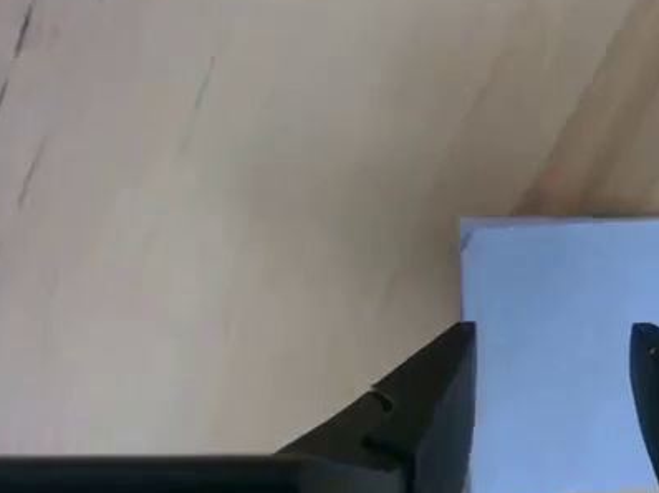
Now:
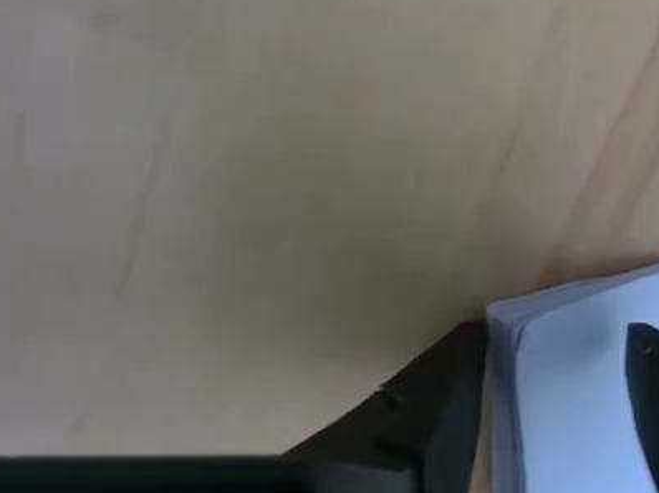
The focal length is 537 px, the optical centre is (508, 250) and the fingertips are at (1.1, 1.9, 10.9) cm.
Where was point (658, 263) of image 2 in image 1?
[640, 215]
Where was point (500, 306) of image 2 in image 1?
[477, 222]
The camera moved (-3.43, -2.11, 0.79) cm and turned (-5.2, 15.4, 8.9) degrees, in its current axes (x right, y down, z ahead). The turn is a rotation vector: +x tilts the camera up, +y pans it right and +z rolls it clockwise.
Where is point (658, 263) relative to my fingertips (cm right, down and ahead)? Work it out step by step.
Same point in image 1: (640, 215)
Lens distortion: small
Without the rotation = (640, 215) rotated by (5.2, -15.4, -8.9) degrees = (484, 159)
Shift in x = 484 - 658 = -174 px
Pixels from centre = 484 - 508 = -24 px
Depth = (focal length * move right - pixels from centre * move ahead) / shift = (537 * (-3.43) - (-24) * 0.79) / (-174) = (-1841.91 - (-18.96)) / (-174) = -1822.95 / (-174) = 10.5 cm
Right of the camera = (x - centre x) * depth / focal length = (658 - 508) * 10.5 / 537 = 2.9 cm
Down from the camera = (y - centre y) * depth / focal length = (263 - 250) * 10.5 / 537 = 0.3 cm
Offset = (right, down, depth) - fingertips = (2.9, 0.3, 10.5) - (1.1, 1.9, 10.9) = (1.8, -1.6, -0.4) cm
Between the fingers? maybe
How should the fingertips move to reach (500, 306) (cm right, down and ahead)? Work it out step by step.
Same point in image 1: (477, 222)
Lens distortion: small
Without the rotation = (477, 222) rotated by (5.2, -15.4, -8.9) degrees = (317, 187)
Shift in x = 317 - 500 = -183 px
Pixels from centre = 317 - 508 = -191 px
Depth = (focal length * move right - pixels from centre * move ahead) / shift = (537 * (-3.43) - (-191) * 0.79) / (-183) = (-1841.91 - (-150.89)) / (-183) = -1691.02 / (-183) = 9.2 cm
Right of the camera = (x - centre x) * depth / focal length = (500 - 508) * 9.2 / 537 = -0.1 cm
Down from the camera = (y - centre y) * depth / focal length = (306 - 250) * 9.2 / 537 = 1.0 cm
Offset = (right, down, depth) - fingertips = (-0.1, 1.0, 9.2) - (1.1, 1.9, 10.9) = (-1.2, -0.9, -1.7) cm
Between the fingers? maybe
